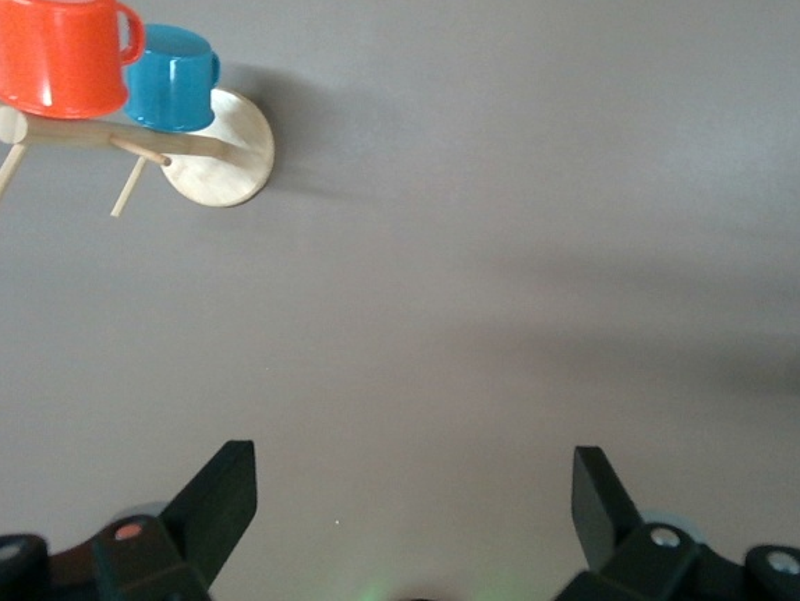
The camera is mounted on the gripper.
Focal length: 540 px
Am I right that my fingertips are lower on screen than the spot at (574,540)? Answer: No.
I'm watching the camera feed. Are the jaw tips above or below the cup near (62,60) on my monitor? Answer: The jaw tips appear below the cup near (62,60) in the photo.
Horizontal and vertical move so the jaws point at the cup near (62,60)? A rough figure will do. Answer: Approximately 23 centimetres to the left and 18 centimetres up.
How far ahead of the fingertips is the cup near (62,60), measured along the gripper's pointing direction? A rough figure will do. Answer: Around 18 centimetres to go.
